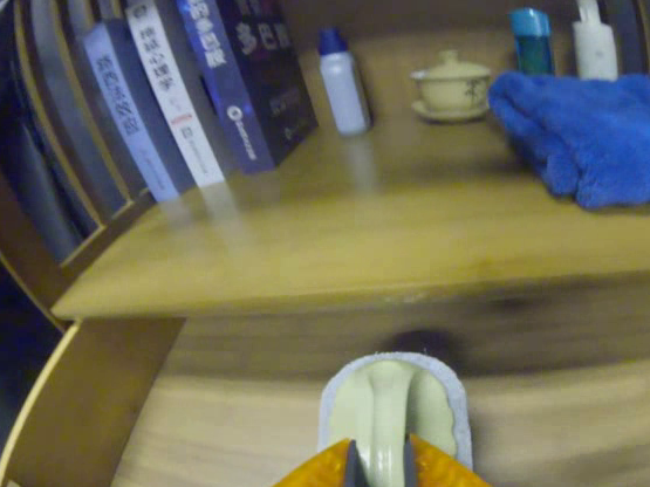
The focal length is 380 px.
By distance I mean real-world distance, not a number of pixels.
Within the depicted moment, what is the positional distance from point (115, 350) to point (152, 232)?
0.403 feet

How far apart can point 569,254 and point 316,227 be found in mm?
143

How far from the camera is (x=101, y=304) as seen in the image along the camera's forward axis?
0.233m

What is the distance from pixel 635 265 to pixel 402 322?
19.9 cm

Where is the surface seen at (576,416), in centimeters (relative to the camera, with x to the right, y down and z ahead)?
(16.0, 12.3, 18.2)

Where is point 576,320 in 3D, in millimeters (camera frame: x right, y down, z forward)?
(196, 63, 248)

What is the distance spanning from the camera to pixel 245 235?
250 mm

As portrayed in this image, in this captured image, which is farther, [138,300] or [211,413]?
[211,413]

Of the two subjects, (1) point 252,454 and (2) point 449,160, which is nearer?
(1) point 252,454

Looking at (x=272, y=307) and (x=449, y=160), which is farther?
(x=449, y=160)

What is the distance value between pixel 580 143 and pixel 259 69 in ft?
0.936

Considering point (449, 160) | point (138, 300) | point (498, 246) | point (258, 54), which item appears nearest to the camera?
point (498, 246)

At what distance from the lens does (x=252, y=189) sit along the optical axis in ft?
1.070

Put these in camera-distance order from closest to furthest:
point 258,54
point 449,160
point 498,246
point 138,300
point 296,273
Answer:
point 498,246 → point 296,273 → point 138,300 → point 449,160 → point 258,54

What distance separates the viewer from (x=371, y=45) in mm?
395

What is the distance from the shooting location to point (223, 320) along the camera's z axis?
0.375 metres

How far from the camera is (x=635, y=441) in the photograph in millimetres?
147

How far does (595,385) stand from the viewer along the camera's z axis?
19.5 centimetres

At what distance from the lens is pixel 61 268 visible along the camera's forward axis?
0.267 metres

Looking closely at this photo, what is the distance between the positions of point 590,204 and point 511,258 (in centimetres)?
6.3

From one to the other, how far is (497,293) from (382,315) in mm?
172

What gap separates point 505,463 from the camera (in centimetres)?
17.5

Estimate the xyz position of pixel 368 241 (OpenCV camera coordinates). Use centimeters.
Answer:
(2.3, -0.1, 20.3)
